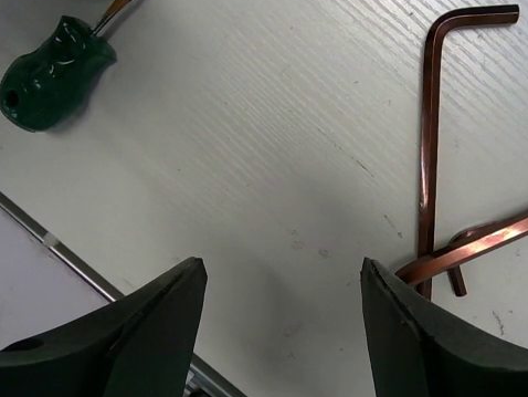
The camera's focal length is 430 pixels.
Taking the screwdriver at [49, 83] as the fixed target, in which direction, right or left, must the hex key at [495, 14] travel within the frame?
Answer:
left
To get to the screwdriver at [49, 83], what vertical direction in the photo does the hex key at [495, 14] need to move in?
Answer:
down
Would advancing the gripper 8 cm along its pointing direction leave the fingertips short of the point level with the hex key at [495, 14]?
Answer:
yes
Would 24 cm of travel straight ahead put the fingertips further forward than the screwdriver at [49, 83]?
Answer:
yes
